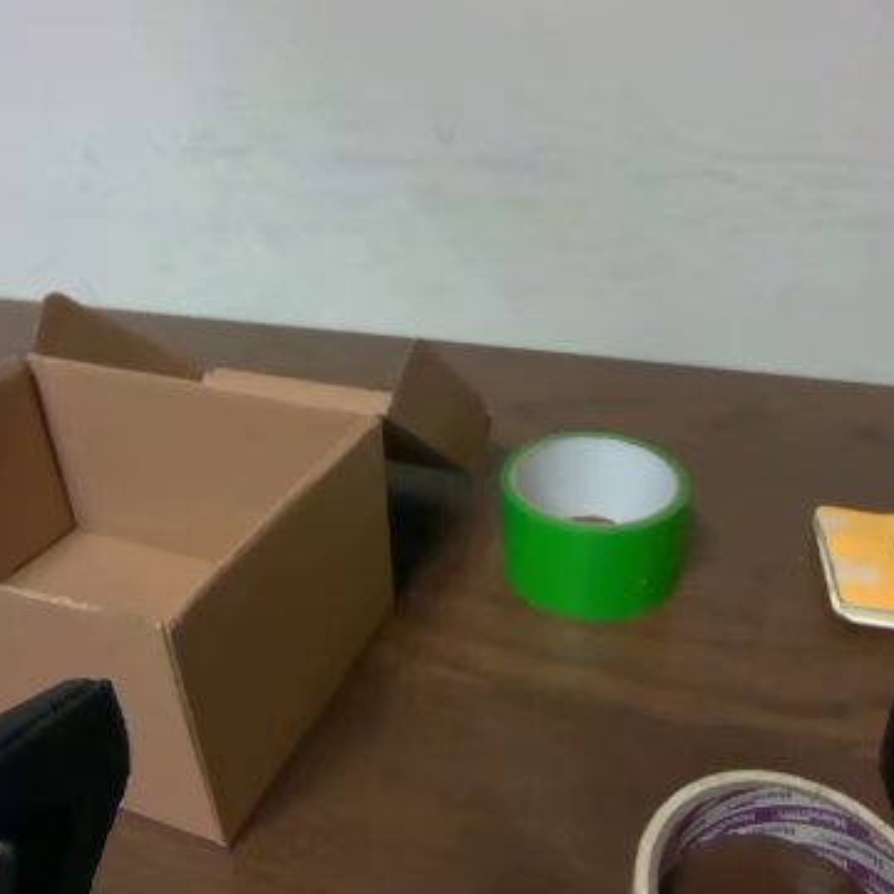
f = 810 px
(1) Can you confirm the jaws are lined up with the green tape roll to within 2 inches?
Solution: No
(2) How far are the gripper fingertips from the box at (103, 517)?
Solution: 14.8 inches
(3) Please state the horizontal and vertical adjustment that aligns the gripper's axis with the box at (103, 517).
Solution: Left: 8.0 inches, then down: 5.3 inches
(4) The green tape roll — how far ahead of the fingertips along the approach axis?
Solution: 11.9 inches
